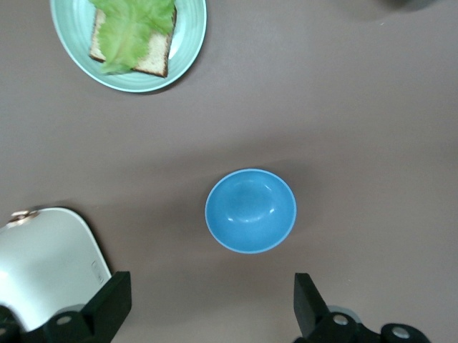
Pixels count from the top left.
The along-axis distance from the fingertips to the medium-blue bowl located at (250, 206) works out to 28.4 cm.
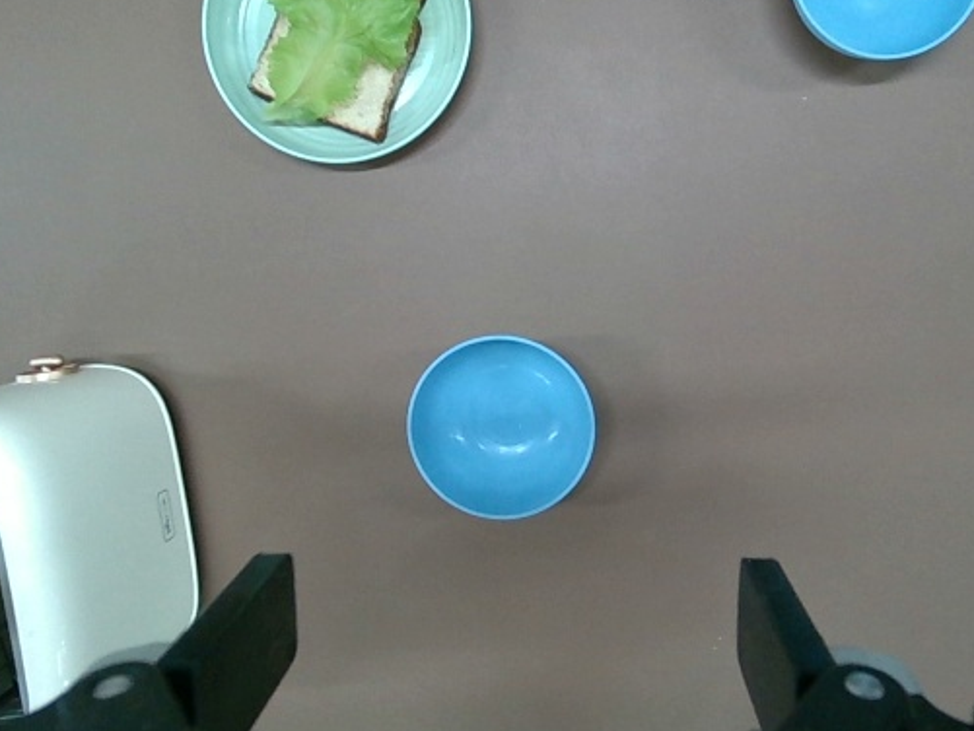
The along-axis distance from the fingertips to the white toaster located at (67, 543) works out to 28.4 cm.
